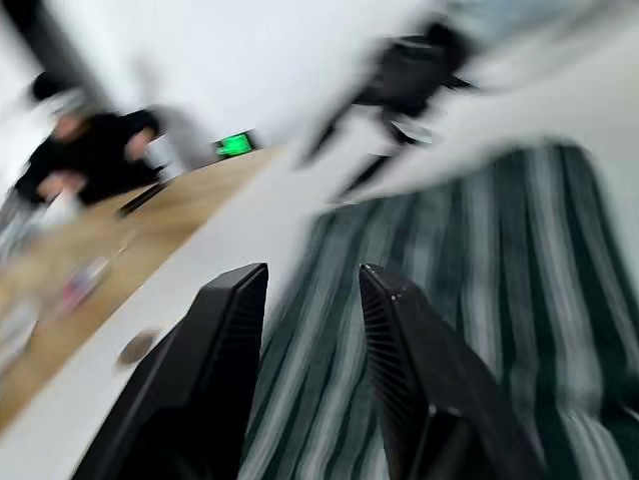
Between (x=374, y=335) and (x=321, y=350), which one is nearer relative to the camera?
(x=374, y=335)

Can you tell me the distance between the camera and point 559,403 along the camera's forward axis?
13.0cm

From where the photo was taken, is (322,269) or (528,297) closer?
(528,297)

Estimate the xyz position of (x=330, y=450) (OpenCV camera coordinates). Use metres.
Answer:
(0.006, 0.115, 0.160)

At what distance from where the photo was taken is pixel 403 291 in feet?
0.24

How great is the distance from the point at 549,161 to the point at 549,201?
0.05 metres

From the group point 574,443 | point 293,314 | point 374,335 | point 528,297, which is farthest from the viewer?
point 293,314

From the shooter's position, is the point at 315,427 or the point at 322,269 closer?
the point at 315,427

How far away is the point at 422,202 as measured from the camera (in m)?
0.29

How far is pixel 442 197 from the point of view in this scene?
28.4cm

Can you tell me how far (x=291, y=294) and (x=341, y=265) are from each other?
54 millimetres

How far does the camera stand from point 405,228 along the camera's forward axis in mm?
276

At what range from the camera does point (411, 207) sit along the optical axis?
29.5 cm

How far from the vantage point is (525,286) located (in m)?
0.18

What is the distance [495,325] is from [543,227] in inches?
3.26

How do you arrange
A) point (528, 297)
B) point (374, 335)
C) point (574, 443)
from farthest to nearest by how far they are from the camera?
point (528, 297) → point (574, 443) → point (374, 335)

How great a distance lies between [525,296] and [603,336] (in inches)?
1.56

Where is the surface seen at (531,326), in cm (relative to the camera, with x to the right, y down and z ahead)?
(11.4, 4.6, 16.0)

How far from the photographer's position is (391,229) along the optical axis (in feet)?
0.93

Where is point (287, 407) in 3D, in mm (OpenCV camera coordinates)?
(-21, 109, 193)

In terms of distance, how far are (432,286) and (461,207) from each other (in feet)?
0.28

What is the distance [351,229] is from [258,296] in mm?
237

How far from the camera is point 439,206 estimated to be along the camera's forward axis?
276 mm
